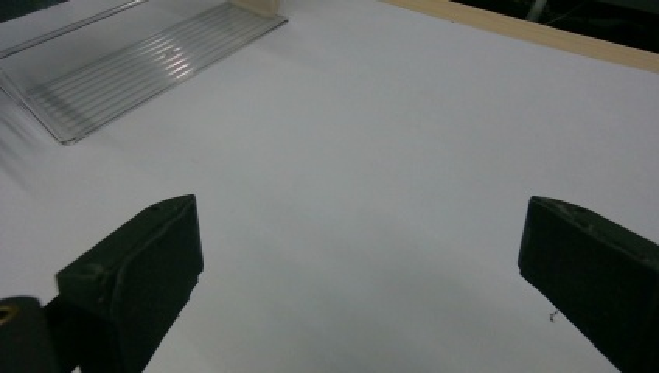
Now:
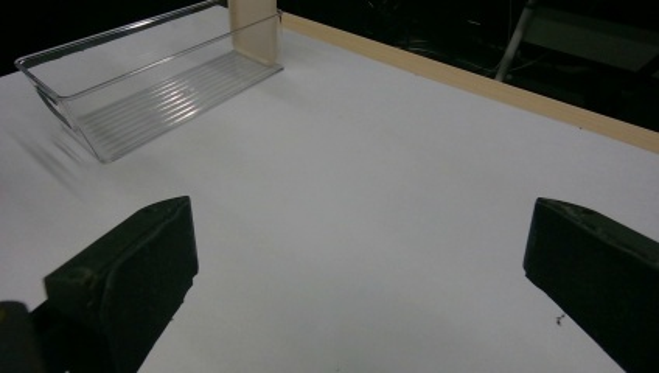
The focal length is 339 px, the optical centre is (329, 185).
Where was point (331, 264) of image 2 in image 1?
[362, 280]
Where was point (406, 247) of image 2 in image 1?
[463, 253]
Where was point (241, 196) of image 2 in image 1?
[238, 185]
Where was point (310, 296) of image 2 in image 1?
[334, 327]
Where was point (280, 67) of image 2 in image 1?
[284, 19]
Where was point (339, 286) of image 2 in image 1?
[375, 312]
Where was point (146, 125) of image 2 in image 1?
[119, 95]
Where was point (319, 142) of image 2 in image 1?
[336, 110]
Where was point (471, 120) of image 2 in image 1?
[530, 77]
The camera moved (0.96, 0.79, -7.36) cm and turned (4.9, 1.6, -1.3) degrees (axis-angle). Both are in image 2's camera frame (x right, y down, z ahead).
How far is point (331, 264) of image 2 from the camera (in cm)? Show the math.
Same point in image 1: (362, 280)
Lens distortion: small
Corrected for the turn = (362, 280) rotated by (-4.9, -1.6, 1.3) degrees = (351, 313)
Parallax in y = 313 - 264 = 49 px
Pixels from centre = 313 - 185 = 128 px
Depth = (focal length * move down - pixels from centre * move ahead) / parallax = (339 * 0.79 - 128 * (-7.36)) / 49 = (267.81 - (-942.08)) / 49 = 1209.89 / 49 = 24.7 cm
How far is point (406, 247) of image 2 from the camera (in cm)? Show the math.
Same point in image 1: (463, 253)
Lens distortion: small
Corrected for the turn = (463, 253) rotated by (-4.9, -1.6, 1.3) degrees = (453, 286)
Parallax in x = 453 - 406 = 47 px
Pixels from centre = 453 - 329 = 124 px
Depth = (focal length * move right - pixels from centre * move ahead) / parallax = (339 * 0.96 - 124 * (-7.36)) / 47 = (325.44 - (-912.64)) / 47 = 1238.08 / 47 = 26.3 cm
